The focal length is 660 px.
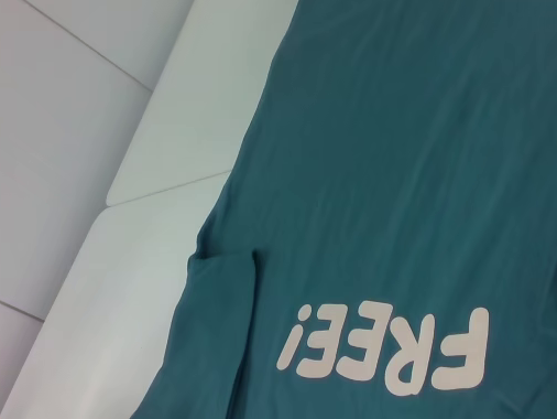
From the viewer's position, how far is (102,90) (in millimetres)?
1020

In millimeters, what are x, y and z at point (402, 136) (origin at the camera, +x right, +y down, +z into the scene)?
(97, -58, 522)

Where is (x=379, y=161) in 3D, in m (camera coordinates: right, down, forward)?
(0.080, -0.038, 0.527)

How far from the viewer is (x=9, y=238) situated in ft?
3.00

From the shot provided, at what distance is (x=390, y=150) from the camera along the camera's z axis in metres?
0.52

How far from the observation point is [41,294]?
0.94 m

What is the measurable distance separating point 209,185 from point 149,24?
46.5cm

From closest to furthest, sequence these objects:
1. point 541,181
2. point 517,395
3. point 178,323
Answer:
point 517,395 → point 541,181 → point 178,323

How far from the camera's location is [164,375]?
1.941 feet

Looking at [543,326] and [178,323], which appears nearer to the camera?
[543,326]

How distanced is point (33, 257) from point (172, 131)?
0.26 m

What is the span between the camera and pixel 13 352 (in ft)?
2.99

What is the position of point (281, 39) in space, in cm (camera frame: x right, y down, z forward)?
(0.3, -20.2, 78.8)

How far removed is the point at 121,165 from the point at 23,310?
0.24 metres

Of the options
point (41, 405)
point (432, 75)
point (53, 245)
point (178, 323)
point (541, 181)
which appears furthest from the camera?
point (53, 245)

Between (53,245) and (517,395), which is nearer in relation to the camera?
(517,395)

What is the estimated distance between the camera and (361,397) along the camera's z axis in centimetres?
42.1

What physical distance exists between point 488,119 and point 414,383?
0.617 feet

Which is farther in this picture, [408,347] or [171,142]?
[171,142]

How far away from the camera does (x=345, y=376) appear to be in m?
0.44

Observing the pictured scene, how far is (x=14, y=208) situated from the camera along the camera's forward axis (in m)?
0.92

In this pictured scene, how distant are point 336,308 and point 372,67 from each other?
0.24 meters

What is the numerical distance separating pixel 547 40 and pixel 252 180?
306 millimetres
